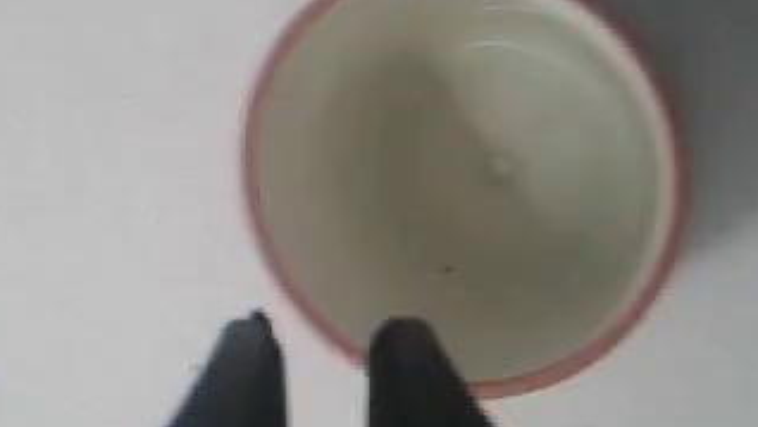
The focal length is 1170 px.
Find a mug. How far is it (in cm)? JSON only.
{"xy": [463, 161], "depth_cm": 26.3}
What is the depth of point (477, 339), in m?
0.229
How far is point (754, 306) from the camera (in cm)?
27.7
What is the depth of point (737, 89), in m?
0.283
